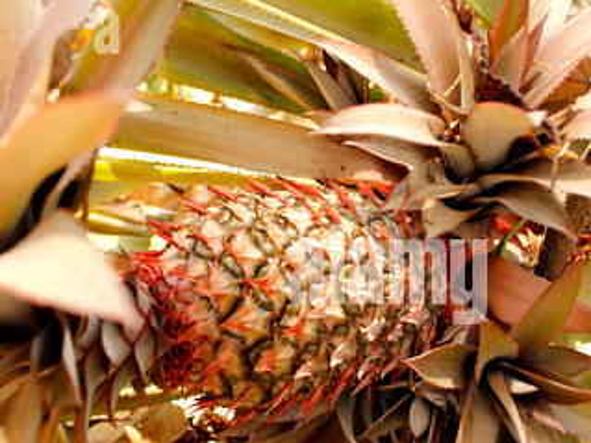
Comparing the pineapple fruit and the long pointed leaf at (245, 143), the smaller distance from the camera belongs to the pineapple fruit.
Along the camera's viewing axis, the spot at (467, 267) is 47.3 centimetres out.
Along the camera's viewing axis, the spot at (467, 323) is 45.8 centimetres out.
